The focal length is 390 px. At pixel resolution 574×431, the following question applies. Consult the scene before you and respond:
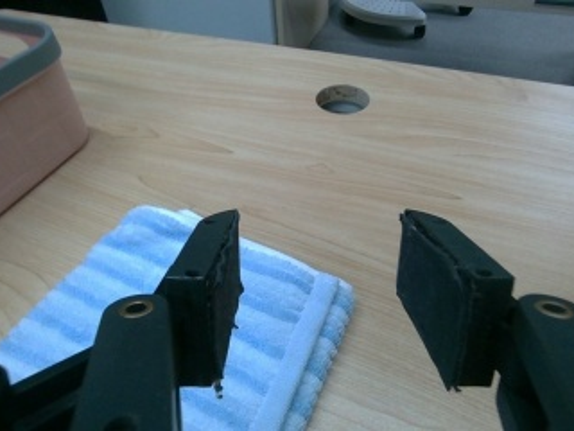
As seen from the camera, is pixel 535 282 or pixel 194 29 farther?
pixel 194 29

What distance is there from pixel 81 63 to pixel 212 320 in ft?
1.525

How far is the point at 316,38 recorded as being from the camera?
171.8 cm

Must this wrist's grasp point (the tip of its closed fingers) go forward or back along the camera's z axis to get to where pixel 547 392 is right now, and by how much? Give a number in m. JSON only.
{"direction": "back", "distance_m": 0.060}

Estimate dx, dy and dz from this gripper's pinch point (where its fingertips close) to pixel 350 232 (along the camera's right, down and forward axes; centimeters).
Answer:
(3.2, 0.5, 14.1)

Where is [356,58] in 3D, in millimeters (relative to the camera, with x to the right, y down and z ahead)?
(73, -166, 410)

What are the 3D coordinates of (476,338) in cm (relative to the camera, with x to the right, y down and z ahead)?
(3.4, 2.2, 7.0)

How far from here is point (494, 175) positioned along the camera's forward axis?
282 millimetres

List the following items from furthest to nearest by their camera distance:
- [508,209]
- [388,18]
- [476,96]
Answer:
1. [388,18]
2. [476,96]
3. [508,209]

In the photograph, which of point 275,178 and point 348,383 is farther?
point 275,178

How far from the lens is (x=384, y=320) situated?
211 mm

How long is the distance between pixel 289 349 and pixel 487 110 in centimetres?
27.6

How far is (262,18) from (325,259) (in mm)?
1351

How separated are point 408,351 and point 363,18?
1784mm

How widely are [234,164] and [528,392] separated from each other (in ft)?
0.872

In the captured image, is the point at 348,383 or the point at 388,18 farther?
the point at 388,18

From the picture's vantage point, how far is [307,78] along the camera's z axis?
1.273ft

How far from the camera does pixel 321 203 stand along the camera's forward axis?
0.272 m

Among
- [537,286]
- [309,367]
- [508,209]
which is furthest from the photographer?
[508,209]

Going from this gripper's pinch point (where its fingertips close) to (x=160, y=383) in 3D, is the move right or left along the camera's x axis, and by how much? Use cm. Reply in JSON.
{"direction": "left", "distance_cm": 2.6}

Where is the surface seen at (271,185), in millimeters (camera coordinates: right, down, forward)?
(-11, -22, 287)

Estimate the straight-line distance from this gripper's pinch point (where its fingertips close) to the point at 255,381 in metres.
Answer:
0.101

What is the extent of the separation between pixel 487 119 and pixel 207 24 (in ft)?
4.506

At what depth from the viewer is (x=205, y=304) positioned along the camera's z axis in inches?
2.72

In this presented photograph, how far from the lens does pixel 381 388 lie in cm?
18.8

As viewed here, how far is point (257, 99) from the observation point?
366mm

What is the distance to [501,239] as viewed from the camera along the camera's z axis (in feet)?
0.798
